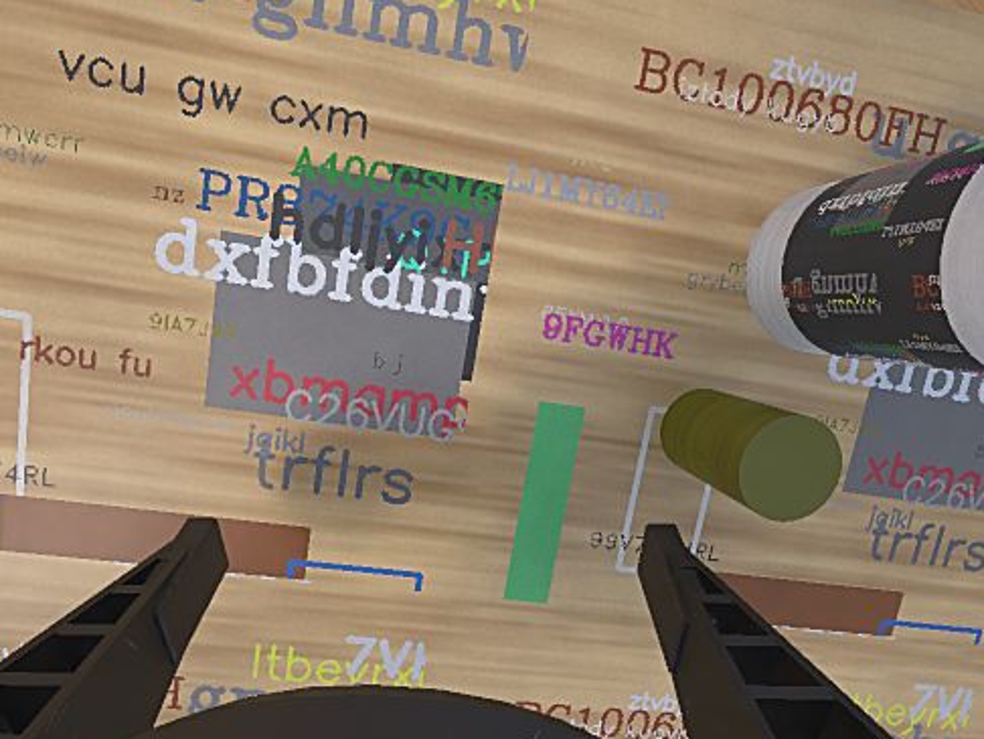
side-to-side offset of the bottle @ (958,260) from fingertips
8.9 cm to the right.
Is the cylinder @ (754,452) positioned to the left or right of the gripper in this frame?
Right.
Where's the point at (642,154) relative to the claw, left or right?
Right.
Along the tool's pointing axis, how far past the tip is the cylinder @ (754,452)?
Roughly 0.6 cm.
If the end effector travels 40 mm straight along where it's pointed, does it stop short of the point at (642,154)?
Yes.
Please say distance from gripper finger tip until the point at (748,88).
Roughly 13.7 cm.
